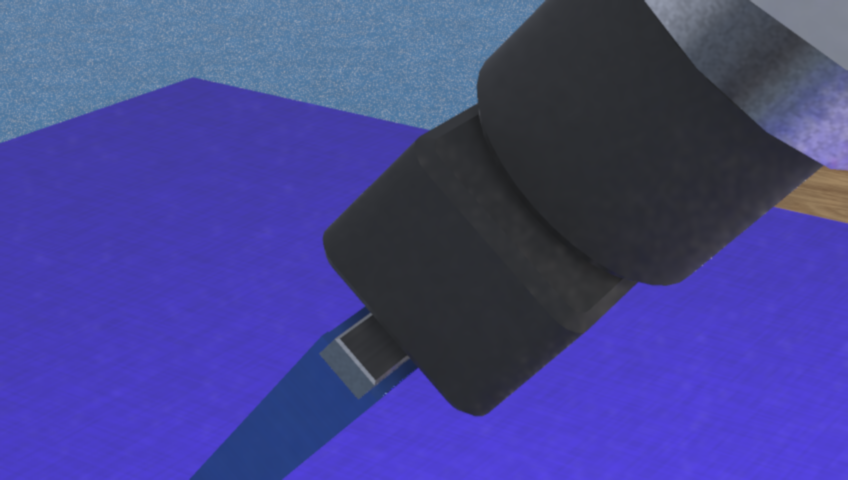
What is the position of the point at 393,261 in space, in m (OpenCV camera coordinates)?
(-0.006, 0.004, 0.336)

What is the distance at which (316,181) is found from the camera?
1.427 m

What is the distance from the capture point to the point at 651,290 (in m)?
1.237

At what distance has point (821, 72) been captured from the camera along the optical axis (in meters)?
0.298

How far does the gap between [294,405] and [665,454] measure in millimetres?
685

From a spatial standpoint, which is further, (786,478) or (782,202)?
(782,202)

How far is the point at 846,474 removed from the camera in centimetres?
99.7

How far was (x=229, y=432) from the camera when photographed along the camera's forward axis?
102.2 centimetres

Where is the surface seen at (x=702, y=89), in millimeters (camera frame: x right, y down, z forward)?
(49, -26, 312)

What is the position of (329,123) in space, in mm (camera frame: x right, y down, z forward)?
(-83, -102, 1570)

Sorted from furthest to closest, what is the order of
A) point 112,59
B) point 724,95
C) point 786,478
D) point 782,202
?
1. point 112,59
2. point 782,202
3. point 786,478
4. point 724,95

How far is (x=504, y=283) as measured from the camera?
0.327 metres

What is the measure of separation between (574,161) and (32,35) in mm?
4814

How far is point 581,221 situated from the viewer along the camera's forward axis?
331 mm

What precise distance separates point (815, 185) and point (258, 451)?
1.787 metres

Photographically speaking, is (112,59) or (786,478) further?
(112,59)

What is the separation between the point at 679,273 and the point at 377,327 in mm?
59

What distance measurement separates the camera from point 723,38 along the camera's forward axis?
0.300 metres

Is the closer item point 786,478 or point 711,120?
point 711,120

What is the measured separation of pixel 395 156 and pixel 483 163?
1156 mm

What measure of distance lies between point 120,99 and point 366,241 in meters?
4.180

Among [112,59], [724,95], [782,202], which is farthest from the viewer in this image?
[112,59]

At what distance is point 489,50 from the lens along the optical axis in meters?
4.974
